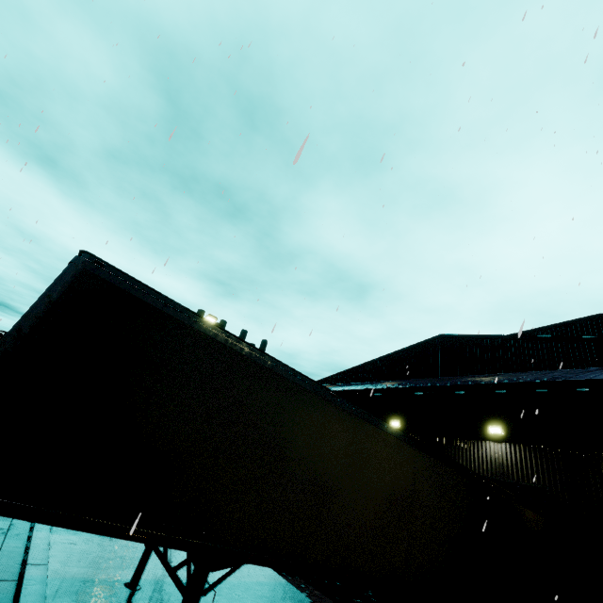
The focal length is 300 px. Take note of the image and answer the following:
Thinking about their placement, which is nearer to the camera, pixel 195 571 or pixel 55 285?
pixel 55 285

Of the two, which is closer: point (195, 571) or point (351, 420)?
point (195, 571)

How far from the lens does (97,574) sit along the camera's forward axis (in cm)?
545

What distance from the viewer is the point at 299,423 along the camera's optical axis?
5.39 meters

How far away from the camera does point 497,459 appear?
484 inches

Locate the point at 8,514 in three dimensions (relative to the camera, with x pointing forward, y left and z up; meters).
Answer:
(3.05, 2.96, -2.16)

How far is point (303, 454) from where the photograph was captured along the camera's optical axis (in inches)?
208

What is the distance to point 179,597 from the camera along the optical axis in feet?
17.6

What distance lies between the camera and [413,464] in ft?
22.9

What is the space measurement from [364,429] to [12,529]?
8.29m

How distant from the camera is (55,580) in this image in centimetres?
492

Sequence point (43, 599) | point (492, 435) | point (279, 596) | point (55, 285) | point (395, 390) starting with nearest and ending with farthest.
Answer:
1. point (55, 285)
2. point (43, 599)
3. point (279, 596)
4. point (395, 390)
5. point (492, 435)

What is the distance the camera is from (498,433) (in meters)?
12.6

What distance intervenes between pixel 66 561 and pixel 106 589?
4.15 ft

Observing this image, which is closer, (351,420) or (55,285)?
(55,285)

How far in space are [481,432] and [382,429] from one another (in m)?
9.38

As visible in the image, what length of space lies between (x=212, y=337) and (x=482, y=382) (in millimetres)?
7863

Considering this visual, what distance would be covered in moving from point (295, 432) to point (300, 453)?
355mm

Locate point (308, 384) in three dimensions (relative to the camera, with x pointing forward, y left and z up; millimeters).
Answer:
(5715, -134, -1581)

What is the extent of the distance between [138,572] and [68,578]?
1.07 metres

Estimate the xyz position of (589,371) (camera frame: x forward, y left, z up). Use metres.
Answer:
(9.15, -8.73, -2.13)

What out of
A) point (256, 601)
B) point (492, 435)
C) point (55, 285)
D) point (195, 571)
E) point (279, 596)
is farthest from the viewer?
point (492, 435)

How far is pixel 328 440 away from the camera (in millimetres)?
5688
